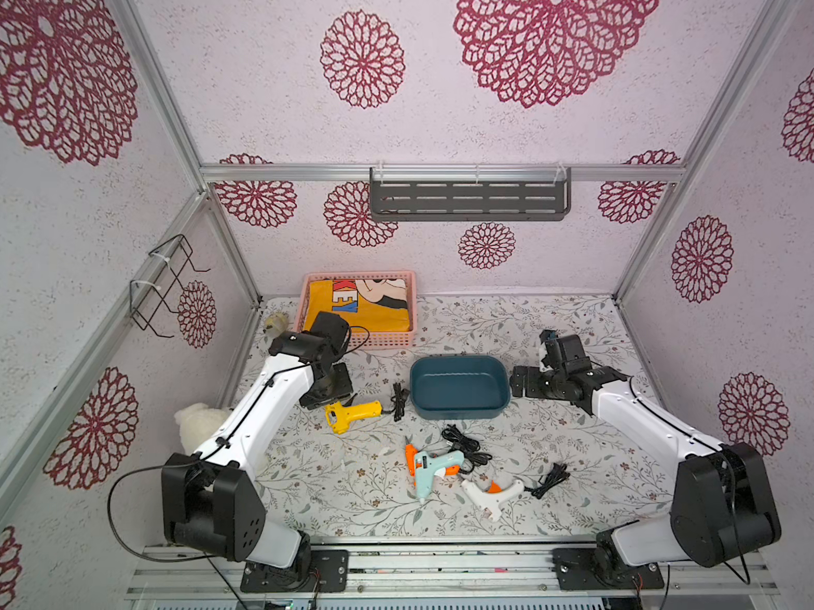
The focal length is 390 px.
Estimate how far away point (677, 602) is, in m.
0.730
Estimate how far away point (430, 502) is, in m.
0.845
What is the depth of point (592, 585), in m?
0.735
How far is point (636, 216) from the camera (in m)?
1.078
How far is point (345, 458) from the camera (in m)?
0.907
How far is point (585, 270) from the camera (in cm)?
122.7
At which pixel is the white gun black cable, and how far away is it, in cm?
(558, 473), 86.8 cm
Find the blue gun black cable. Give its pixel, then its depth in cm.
(470, 449), 89.1 cm
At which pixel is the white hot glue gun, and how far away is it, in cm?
(489, 502), 82.7 cm
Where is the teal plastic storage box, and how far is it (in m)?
(440, 387), 1.031 m
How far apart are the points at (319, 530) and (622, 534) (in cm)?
57.6
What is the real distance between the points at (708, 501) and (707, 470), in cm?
3.4
